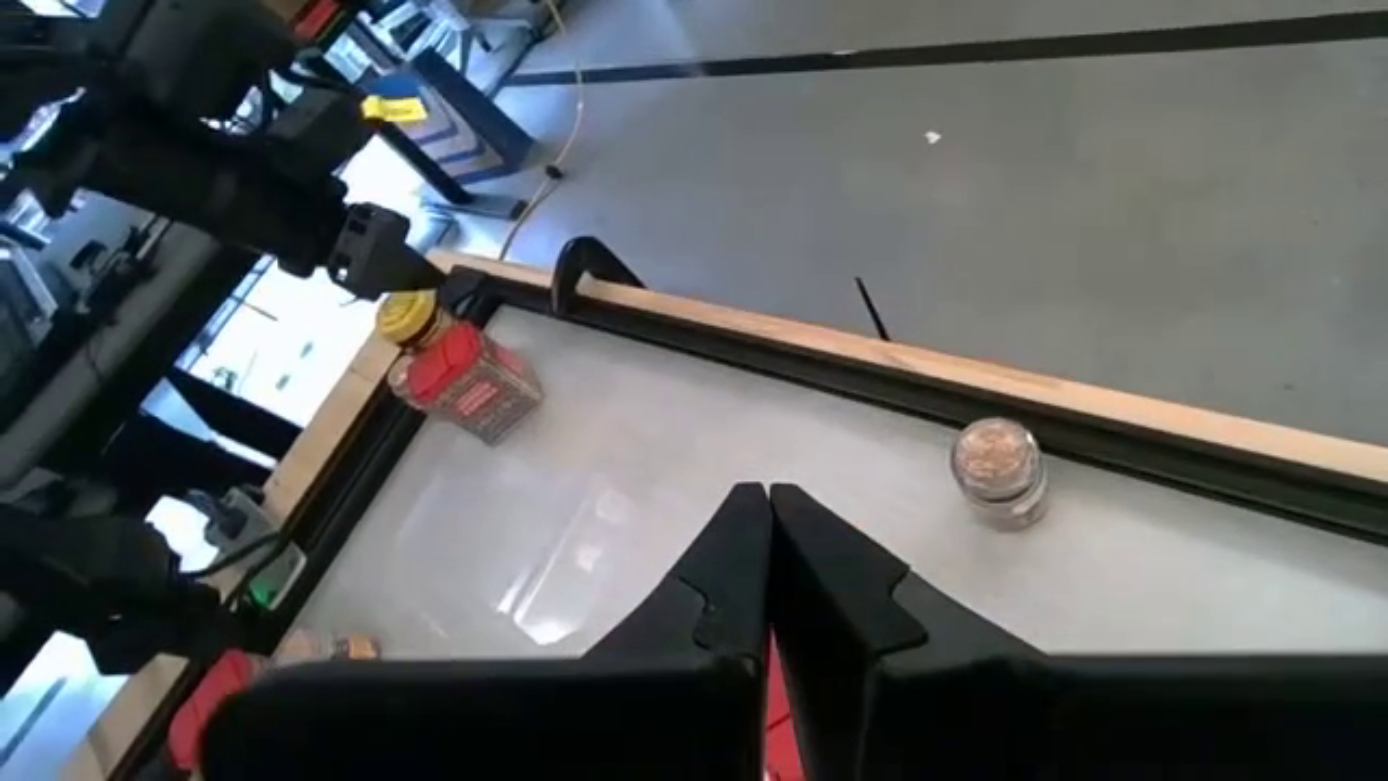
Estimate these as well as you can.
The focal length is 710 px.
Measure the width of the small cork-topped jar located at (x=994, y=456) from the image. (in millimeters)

It's about 38 millimeters across.

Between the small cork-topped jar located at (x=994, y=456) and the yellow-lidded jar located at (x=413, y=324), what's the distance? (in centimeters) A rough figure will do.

Just about 41 centimeters.

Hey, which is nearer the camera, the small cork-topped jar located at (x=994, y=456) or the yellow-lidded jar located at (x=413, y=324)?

Closer: the small cork-topped jar

